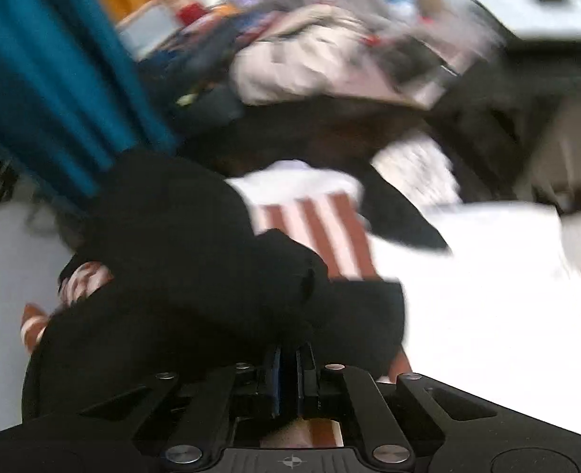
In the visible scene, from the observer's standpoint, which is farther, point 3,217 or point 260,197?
point 3,217

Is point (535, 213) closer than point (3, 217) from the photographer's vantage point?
Yes

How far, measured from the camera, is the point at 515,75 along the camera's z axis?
34.7 cm

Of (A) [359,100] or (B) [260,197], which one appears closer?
(B) [260,197]

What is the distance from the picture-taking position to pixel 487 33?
1.218 feet

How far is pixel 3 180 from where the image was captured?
4.635 ft

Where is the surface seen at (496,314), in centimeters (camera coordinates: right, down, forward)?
(18.9, 6.8, 27.7)

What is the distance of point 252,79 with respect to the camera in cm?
51.8

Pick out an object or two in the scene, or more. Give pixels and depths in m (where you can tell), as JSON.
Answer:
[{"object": "striped garment", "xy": [319, 230], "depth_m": 0.304}, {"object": "teal curtain", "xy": [21, 55], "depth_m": 0.355}, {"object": "black garment", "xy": [191, 268]}, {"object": "cluttered table", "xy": [328, 31], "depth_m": 0.467}]

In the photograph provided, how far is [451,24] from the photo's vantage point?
1.426ft

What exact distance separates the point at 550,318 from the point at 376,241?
0.635 feet

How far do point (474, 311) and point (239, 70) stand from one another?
504mm

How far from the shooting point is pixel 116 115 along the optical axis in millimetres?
517

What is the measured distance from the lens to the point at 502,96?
0.346 m

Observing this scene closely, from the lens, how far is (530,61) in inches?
13.41

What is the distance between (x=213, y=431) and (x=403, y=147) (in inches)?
19.57

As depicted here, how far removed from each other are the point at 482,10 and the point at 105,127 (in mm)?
614

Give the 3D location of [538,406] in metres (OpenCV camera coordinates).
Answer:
(0.207, 0.135, 0.213)
